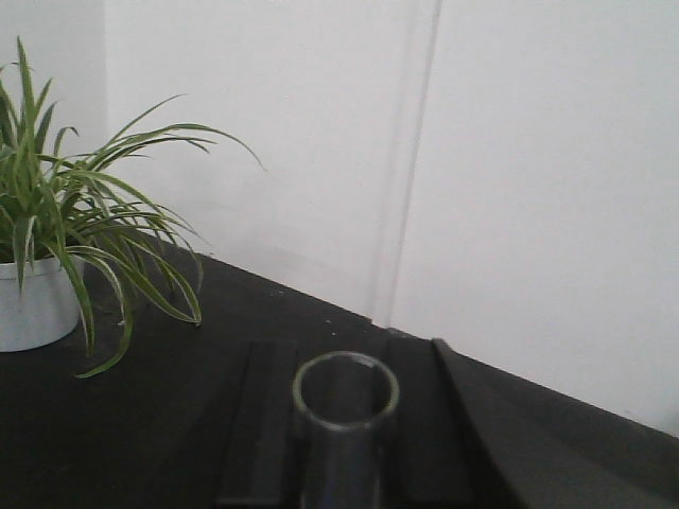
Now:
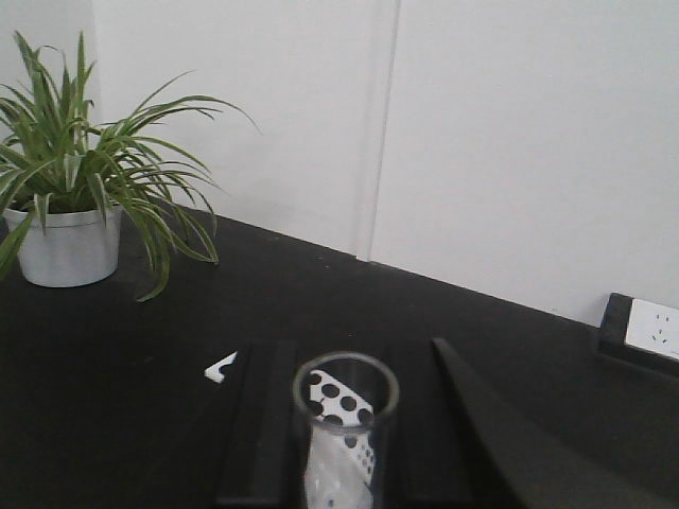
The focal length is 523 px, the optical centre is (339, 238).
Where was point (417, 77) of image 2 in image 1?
[450, 106]
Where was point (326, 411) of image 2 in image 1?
moved
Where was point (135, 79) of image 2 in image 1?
[136, 106]
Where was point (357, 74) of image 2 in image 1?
[377, 102]
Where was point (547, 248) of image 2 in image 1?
[619, 329]
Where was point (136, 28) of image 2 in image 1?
[139, 50]
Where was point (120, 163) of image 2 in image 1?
[77, 204]
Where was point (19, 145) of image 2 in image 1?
out of view
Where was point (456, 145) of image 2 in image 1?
[498, 191]
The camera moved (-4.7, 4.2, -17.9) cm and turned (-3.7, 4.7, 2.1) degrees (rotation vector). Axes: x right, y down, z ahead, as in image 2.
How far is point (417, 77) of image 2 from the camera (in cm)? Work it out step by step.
Match in image 1: (450, 106)
Lens distortion: small
Without the rotation = (450, 106) rotated by (3.7, -4.7, -2.1) degrees = (402, 68)
Shift in x = 402 − 417 = -15 px
Pixels from centre = 402 − 339 = 63 px
Depth = (focal length × move right − pixels from centre × move ahead) / shift = (523 × (-4.7) − 63 × (-17.9)) / (-15) = (-2458.1 − (-1127.7)) / (-15) = -1330.4 / (-15) = 88.7 cm
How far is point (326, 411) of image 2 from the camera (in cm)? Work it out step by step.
Match in image 1: it moved, so can't triangulate
Depth ≈ 9.6 cm
